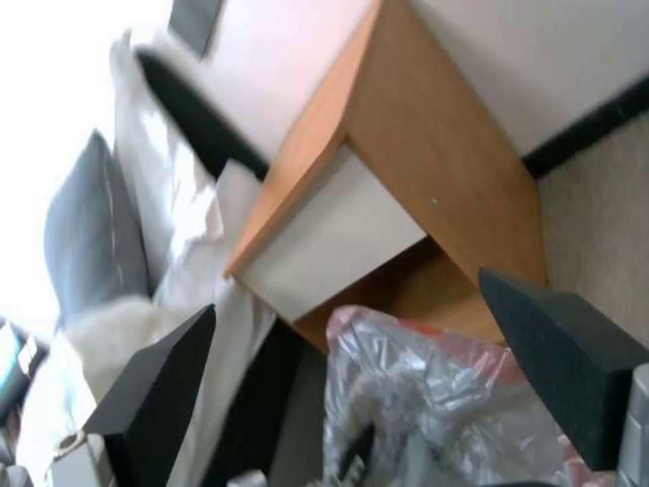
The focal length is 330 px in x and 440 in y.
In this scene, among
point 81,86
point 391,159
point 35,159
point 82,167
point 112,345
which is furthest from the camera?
point 35,159

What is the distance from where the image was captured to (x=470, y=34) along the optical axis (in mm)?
574

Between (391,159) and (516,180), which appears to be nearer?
(391,159)

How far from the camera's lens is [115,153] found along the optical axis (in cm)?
75.8

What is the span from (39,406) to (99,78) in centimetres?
54.9

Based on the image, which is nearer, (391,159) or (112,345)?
(391,159)

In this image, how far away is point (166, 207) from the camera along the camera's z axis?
2.541 ft

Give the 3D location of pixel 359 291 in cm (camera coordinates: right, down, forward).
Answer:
(8.7, 9.0, 83.5)

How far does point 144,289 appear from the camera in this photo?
2.466ft

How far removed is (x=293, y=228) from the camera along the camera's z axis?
1.644 ft

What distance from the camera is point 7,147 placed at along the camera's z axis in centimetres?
127.6

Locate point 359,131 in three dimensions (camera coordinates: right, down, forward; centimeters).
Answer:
(4.1, -10.0, 38.8)

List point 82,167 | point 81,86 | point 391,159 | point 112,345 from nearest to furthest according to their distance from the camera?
1. point 391,159
2. point 112,345
3. point 82,167
4. point 81,86

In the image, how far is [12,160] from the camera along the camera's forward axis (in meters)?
1.320

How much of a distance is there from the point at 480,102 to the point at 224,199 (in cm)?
57.6

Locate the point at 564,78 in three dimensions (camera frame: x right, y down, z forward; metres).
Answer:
(0.420, -0.218, 0.570)

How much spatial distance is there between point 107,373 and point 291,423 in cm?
38.8

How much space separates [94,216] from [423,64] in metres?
0.696

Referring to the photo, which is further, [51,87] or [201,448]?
[51,87]

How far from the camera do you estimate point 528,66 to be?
1.895 ft

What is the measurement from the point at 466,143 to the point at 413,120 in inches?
5.38

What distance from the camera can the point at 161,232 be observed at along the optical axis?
77.8cm

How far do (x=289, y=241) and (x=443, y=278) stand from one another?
1.160 feet
